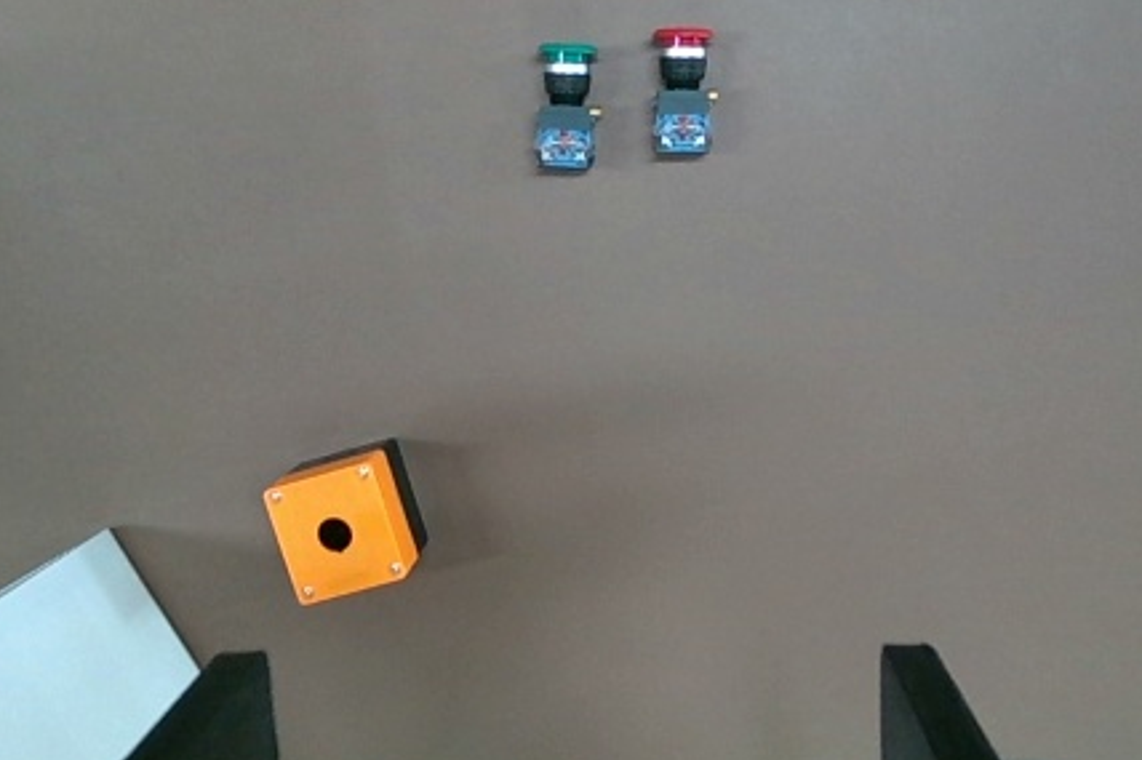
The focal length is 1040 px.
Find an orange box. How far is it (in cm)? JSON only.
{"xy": [348, 518], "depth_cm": 64.0}
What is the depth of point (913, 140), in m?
0.671
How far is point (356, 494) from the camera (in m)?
0.640
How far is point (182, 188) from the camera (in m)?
0.683
